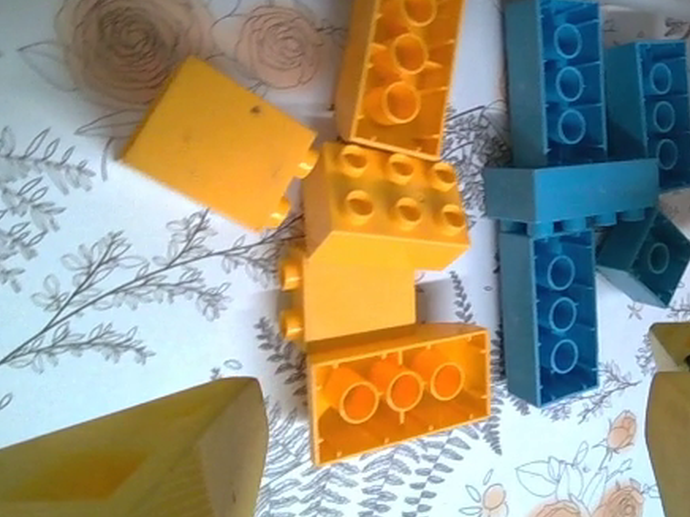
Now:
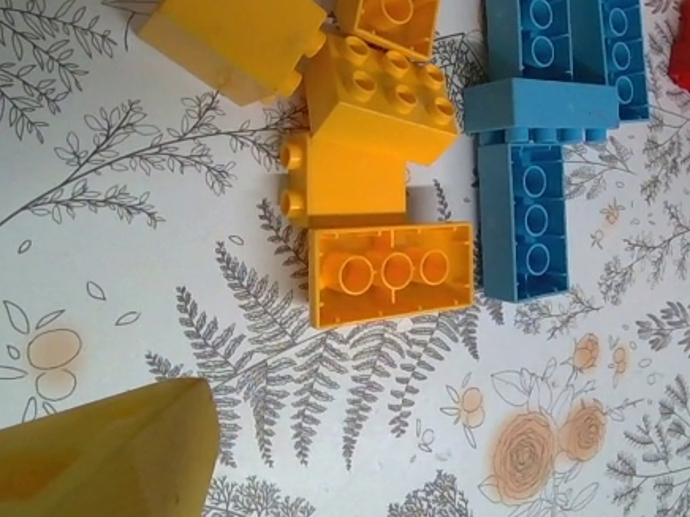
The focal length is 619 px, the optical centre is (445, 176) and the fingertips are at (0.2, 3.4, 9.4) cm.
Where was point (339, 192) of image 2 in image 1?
[339, 314]
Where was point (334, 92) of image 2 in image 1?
[329, 216]
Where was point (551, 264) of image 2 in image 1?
[580, 358]
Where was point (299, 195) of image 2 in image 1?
[298, 318]
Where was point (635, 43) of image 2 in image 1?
[680, 99]
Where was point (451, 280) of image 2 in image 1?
[467, 388]
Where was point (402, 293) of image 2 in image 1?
[411, 413]
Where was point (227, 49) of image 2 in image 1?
[204, 190]
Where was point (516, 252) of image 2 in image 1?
[539, 352]
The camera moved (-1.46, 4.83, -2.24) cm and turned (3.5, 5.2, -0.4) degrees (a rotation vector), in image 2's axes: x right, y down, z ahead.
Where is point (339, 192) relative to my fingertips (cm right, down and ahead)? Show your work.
In image 1: (339, 314)
Lens distortion: small
Without the rotation = (339, 314) rotated by (-3.5, -5.2, 0.4) degrees = (277, 357)
Parallax in y = 357 - 192 = 165 px
Pixels from centre = 357 - 176 = 181 px
Depth = (focal length * move down - pixels from centre * move ahead) / parallax = (619 * 4.83 - 181 * (-2.24)) / 165 = (2989.77 - (-405.44)) / 165 = 3395.21 / 165 = 20.6 cm
Right of the camera = (x - centre x) * depth / focal length = (339 - 445) * 20.6 / 619 = -3.5 cm
Down from the camera = (y - centre y) * depth / focal length = (192 - 176) * 20.6 / 619 = 0.5 cm
Offset = (right, down, depth) - fingertips = (-3.5, 0.5, 20.6) - (0.2, 3.4, 9.4) = (-3.7, -2.9, 11.2) cm
Would the fingertips close on that exact spot? no
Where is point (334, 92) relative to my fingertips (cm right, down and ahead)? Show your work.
In image 1: (329, 216)
Lens distortion: small
Without the rotation = (329, 216) rotated by (-3.5, -5.2, 0.4) degrees = (268, 254)
Parallax in y = 254 - 92 = 162 px
Pixels from centre = 254 - 176 = 78 px
Depth = (focal length * move down - pixels from centre * move ahead) / parallax = (619 * 4.83 - 78 * (-2.24)) / 162 = (2989.77 - (-174.72)) / 162 = 3164.49 / 162 = 19.5 cm
Right of the camera = (x - centre x) * depth / focal length = (334 - 445) * 19.5 / 619 = -3.5 cm
Down from the camera = (y - centre y) * depth / focal length = (92 - 176) * 19.5 / 619 = -2.6 cm
Offset = (right, down, depth) - fingertips = (-3.5, -2.6, 19.5) - (0.2, 3.4, 9.4) = (-3.7, -6.0, 10.1) cm
Would the fingertips close on that exact spot? no
